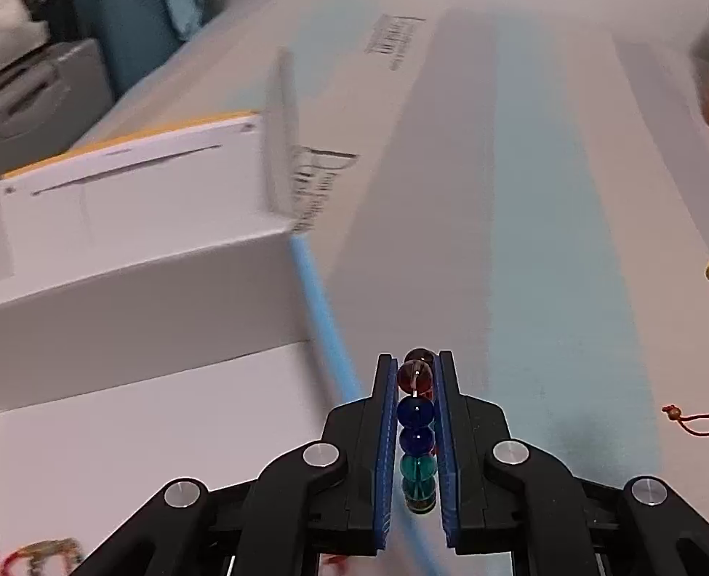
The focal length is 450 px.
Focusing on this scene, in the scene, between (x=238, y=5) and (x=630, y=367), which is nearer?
(x=630, y=367)

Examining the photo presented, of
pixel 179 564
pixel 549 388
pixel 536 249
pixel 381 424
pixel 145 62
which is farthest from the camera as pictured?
pixel 145 62

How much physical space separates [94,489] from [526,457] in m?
0.335

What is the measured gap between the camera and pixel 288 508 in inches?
2.62

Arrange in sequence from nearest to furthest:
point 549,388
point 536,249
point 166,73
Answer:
point 549,388, point 536,249, point 166,73

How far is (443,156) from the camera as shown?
1.860 feet

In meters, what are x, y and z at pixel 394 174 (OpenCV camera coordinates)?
(0.048, -0.141, 0.542)

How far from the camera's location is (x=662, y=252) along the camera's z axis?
17.03 inches

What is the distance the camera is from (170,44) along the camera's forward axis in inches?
36.33

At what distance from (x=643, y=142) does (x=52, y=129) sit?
3.496 ft

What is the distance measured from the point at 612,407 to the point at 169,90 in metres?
0.820

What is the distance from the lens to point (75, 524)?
0.257 m

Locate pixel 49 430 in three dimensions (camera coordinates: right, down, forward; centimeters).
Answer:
(-26.6, 12.4, 30.6)

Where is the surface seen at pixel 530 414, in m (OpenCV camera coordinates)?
(0.132, 0.099, 0.315)

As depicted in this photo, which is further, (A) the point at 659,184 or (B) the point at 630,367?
(A) the point at 659,184

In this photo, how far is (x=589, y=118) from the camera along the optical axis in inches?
25.68

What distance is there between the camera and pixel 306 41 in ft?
2.818

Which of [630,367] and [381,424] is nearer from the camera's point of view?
[381,424]

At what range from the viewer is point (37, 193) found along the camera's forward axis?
16.53 inches

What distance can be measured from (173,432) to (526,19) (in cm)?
115.1

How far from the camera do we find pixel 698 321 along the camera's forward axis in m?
0.358

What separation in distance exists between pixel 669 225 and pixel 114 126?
87.8cm

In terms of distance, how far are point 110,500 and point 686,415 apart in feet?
1.534
